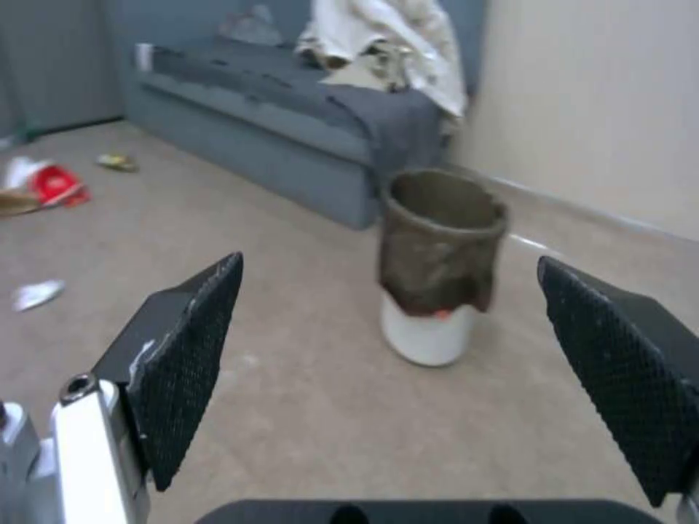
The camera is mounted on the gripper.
From the camera, how far is the bin @ [440, 265]? Tell me briefly.
It's roughly 2.0 feet from the lens.
Based on this photo, what's the distance between the bin @ [440, 265] and pixel [468, 135]? Tell me briefly.
About 3.6 feet.
please estimate depth for pixel [468, 135]
Tell me briefly.
Estimated at 5.1 feet.
How far from the camera would you say pixel [173, 225] is? Tell me briefly.
Roughly 3.4 feet.
Please report the distance between the lens and pixel [30, 58]. Tell me briefly.
Maybe 4.6 feet.
Which of these is closer to the viewer: pixel [331, 121] or pixel [546, 62]? Tell me briefly.
Pixel [331, 121], it seems.
Quick one: pixel [43, 135] nearer the lens than pixel [307, 81]?
No
